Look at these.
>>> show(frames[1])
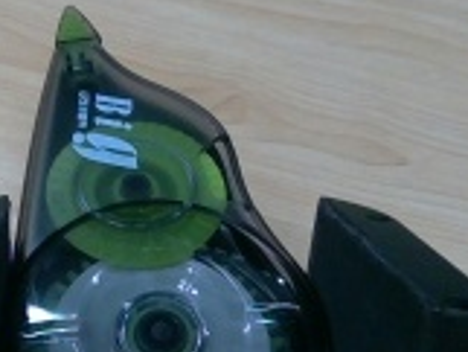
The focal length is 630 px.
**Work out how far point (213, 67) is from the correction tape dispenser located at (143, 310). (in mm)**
It comes to 165 mm.

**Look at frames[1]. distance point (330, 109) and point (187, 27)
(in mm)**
Roughly 62 mm.

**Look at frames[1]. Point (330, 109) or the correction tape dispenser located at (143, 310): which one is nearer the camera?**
It looks like the correction tape dispenser located at (143, 310) is nearer.

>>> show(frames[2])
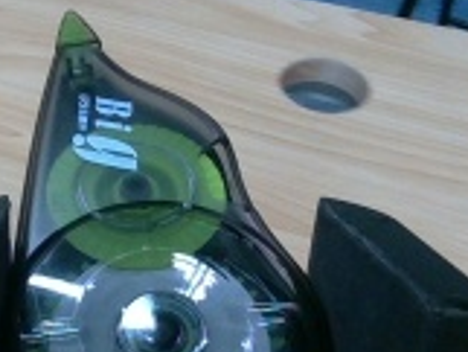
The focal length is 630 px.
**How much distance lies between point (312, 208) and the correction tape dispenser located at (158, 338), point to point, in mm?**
It comes to 242 mm.

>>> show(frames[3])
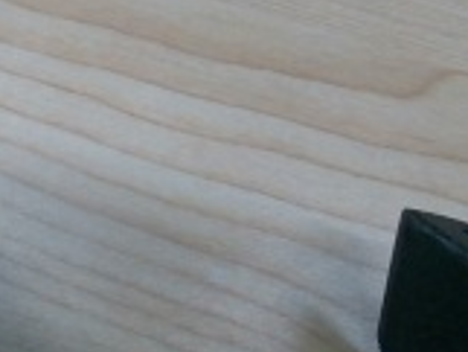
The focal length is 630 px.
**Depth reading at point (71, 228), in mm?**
Looks like 112 mm.

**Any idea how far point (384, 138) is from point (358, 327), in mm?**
44 mm

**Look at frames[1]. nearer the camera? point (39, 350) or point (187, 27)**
Point (39, 350) is nearer the lens.

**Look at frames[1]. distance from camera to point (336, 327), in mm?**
97 mm.

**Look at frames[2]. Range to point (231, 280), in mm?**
Looks like 83 mm.

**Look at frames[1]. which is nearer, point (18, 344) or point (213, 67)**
Pretty sure it's point (18, 344).

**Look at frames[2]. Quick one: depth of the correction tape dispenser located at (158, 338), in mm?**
That's 77 mm.

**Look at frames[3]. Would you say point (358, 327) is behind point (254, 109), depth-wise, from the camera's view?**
nope

